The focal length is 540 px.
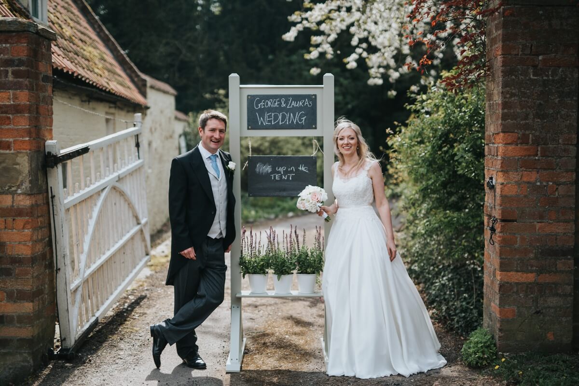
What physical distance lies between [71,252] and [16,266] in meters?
2.71

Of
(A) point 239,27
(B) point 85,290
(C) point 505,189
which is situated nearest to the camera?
(C) point 505,189

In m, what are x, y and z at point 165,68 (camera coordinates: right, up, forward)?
(-6.05, 6.07, 26.50)

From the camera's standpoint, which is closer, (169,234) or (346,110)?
(169,234)

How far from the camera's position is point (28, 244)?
438 centimetres

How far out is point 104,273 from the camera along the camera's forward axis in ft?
19.3

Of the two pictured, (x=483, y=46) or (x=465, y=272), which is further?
(x=465, y=272)

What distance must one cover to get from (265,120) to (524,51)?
2.18 meters

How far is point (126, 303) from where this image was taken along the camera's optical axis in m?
6.86

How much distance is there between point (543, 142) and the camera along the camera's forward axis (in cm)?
432

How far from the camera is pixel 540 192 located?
172 inches

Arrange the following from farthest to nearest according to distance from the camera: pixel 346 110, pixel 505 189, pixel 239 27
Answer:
pixel 239 27, pixel 346 110, pixel 505 189

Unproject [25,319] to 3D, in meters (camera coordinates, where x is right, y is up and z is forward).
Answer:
(-2.14, -1.03, 4.41)

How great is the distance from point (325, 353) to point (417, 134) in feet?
10.1

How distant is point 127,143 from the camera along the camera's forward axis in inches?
275

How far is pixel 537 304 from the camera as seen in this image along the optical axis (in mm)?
4430

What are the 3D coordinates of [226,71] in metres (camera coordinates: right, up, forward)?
(-3.28, 6.30, 28.14)

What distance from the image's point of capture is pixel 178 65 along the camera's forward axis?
28188 millimetres

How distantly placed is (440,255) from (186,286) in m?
3.77

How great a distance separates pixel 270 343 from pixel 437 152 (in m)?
3.01

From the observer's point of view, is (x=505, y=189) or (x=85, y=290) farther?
(x=85, y=290)

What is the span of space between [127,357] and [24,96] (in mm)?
2479

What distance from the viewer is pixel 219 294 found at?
466cm
